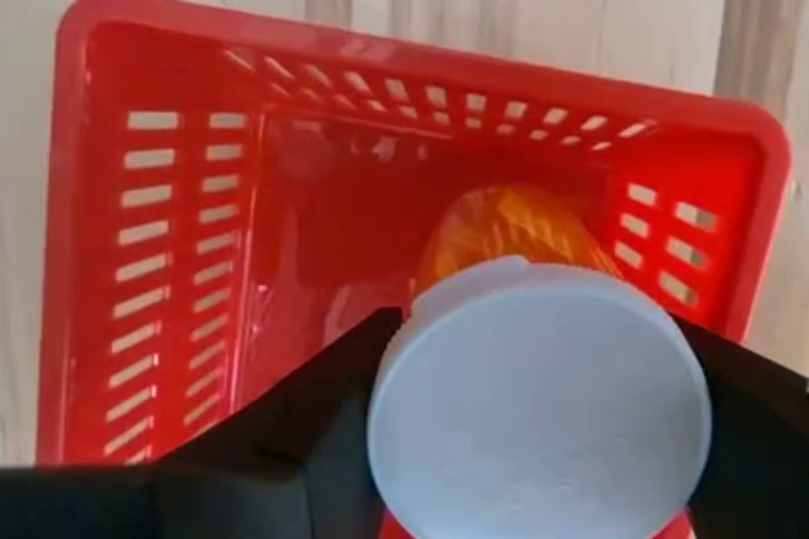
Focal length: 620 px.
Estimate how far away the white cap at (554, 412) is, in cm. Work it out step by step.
Real span: about 4.3 cm
Endpoints: (370, 412), (709, 412)
Apparent span = 709 - 370 = 339 px
Depth = focal length * real span / apparent span = 620 * 4.3 / 339 = 7.9 cm
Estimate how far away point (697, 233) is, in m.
0.11
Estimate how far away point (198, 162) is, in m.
0.13
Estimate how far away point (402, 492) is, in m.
0.08
